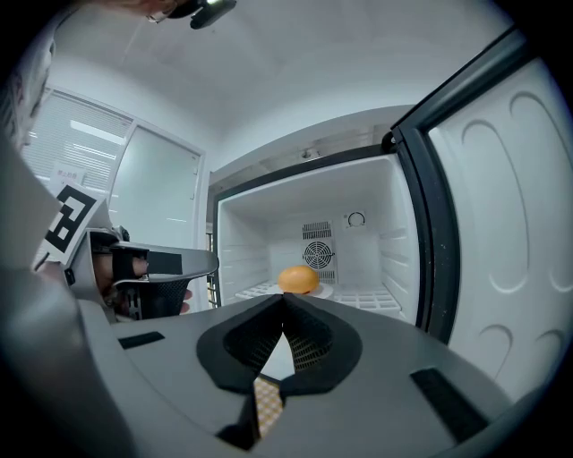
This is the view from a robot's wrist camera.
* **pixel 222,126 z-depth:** 1.78 m
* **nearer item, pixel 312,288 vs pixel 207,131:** pixel 312,288
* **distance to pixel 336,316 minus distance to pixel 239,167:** -1.57 m
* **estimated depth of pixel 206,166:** 1.60 m
